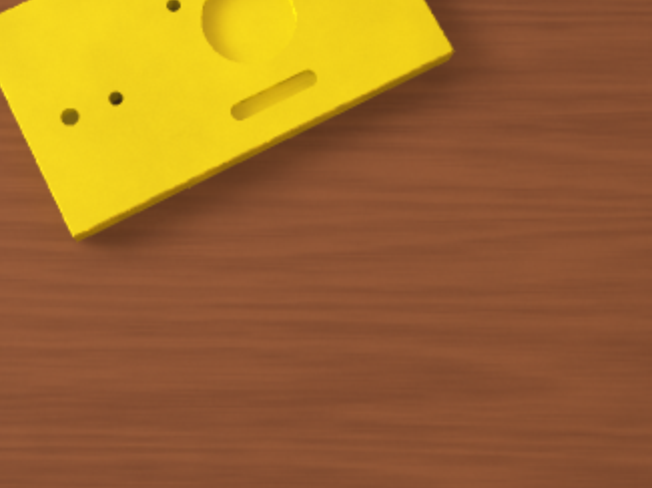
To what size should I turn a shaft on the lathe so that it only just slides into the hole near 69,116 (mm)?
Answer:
7
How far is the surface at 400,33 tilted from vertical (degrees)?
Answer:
90
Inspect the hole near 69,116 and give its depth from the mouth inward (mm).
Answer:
5
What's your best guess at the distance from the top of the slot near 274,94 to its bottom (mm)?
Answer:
3
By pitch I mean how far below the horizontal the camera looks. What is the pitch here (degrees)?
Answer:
78
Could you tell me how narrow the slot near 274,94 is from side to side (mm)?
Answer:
7
